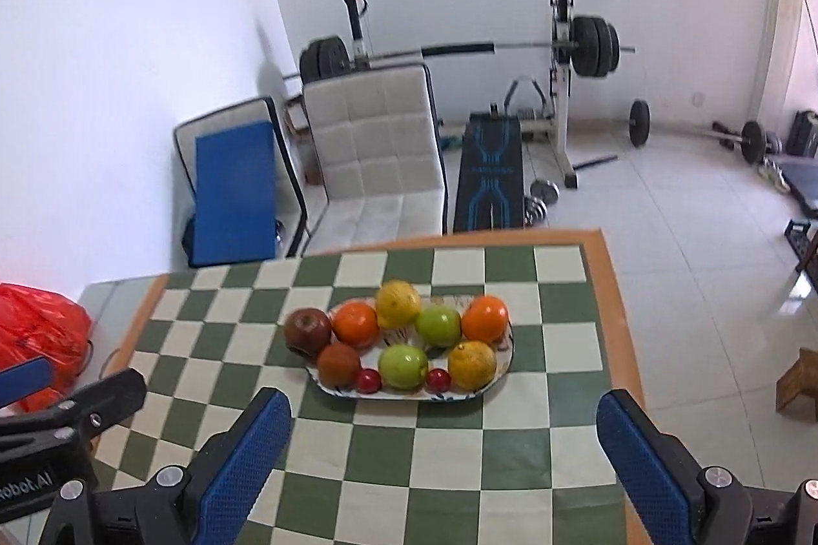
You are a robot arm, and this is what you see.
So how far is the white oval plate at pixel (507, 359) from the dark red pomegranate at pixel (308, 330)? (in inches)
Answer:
~9.9 inches
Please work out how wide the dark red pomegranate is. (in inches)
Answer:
~2.5 inches
